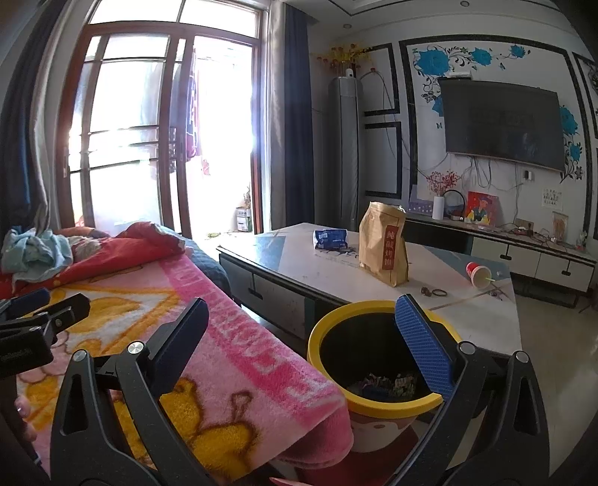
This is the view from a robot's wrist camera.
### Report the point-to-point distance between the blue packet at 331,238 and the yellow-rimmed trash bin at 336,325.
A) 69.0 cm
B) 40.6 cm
A) 69.0 cm

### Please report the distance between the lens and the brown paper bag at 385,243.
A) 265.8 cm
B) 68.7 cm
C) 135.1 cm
B) 68.7 cm

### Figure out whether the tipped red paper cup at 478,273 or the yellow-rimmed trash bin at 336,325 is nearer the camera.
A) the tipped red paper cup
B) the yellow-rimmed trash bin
B) the yellow-rimmed trash bin

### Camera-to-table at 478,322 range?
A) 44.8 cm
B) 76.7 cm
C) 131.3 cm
A) 44.8 cm

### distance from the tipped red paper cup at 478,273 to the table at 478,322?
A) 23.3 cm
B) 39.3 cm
A) 23.3 cm

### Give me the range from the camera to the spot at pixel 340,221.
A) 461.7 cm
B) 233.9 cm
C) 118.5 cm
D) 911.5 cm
B) 233.9 cm

